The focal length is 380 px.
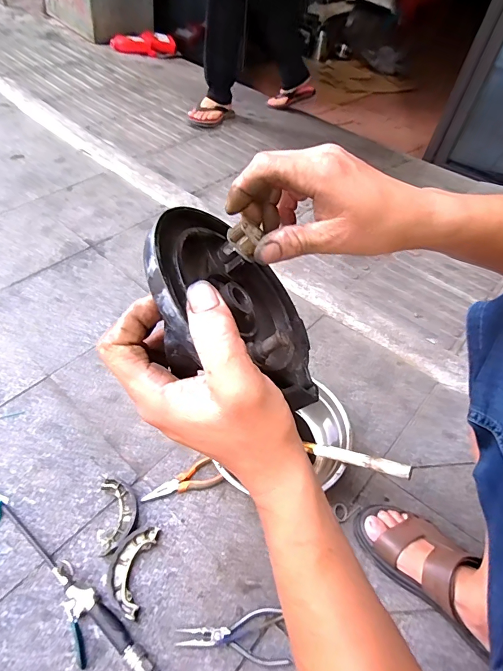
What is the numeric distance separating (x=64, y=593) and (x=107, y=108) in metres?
1.65

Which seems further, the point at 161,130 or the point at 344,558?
the point at 161,130

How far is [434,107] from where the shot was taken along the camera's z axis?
88.99 inches

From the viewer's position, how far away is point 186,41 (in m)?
2.18

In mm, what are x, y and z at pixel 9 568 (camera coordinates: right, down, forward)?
(-360, 346, 570)

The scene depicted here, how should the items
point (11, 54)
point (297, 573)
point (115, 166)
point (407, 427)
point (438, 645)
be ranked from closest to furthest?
point (297, 573), point (438, 645), point (407, 427), point (115, 166), point (11, 54)

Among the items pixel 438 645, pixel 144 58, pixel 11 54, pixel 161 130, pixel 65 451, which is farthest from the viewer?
pixel 144 58

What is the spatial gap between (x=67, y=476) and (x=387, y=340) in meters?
0.72

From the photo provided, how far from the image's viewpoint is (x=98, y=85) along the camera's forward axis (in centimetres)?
165.5

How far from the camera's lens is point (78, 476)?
0.66 meters

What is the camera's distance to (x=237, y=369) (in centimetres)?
19.4

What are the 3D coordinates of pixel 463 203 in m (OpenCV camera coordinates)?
(0.156, -0.097, 0.282)

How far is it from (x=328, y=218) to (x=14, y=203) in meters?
1.17

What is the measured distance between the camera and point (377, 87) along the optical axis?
239.5 cm

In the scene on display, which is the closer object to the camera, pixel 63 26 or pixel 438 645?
pixel 438 645

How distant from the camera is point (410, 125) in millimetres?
2118

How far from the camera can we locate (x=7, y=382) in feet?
2.51

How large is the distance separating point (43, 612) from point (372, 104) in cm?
263.6

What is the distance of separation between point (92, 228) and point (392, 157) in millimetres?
1325

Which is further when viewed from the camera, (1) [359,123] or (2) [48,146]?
(1) [359,123]

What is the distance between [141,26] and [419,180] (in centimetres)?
168.9

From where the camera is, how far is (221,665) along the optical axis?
51.5cm

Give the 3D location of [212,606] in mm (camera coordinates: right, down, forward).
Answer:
(-56, 392, 556)
